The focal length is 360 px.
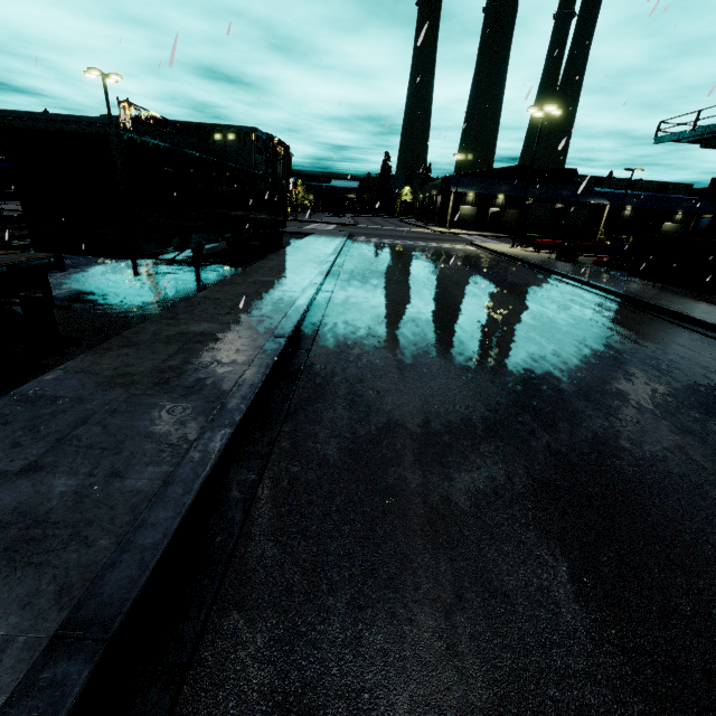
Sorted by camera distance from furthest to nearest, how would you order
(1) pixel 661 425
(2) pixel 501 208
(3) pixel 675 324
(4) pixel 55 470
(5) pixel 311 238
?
(2) pixel 501 208 → (5) pixel 311 238 → (3) pixel 675 324 → (1) pixel 661 425 → (4) pixel 55 470

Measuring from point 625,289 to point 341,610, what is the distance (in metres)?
17.3

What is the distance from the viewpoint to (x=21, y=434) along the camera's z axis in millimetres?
3604

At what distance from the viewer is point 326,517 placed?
3264 mm

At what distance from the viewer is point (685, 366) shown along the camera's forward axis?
25.0 feet

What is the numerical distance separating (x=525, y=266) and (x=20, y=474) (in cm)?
2308

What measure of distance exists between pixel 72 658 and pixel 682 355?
36.8 feet

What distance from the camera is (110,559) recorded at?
244cm

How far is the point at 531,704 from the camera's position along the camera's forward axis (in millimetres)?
2117

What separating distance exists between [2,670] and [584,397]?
274 inches

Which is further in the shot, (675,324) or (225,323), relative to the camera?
(675,324)

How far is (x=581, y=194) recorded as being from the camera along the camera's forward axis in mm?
56125

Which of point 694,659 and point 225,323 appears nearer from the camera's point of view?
point 694,659

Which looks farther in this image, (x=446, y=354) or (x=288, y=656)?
(x=446, y=354)

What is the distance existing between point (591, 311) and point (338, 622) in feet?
41.3

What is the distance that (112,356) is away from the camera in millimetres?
5410

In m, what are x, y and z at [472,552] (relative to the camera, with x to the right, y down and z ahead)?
(0.97, 1.65, 3.04)

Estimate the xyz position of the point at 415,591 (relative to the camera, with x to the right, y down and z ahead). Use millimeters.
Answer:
(433, 1755, 2693)

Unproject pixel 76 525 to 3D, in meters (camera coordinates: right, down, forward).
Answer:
(-2.12, 1.26, 2.70)

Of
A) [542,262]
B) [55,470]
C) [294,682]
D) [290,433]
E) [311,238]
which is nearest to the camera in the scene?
[294,682]

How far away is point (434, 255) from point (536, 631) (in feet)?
75.0

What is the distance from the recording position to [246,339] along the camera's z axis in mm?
6453

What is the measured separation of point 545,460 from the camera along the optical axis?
4277 millimetres
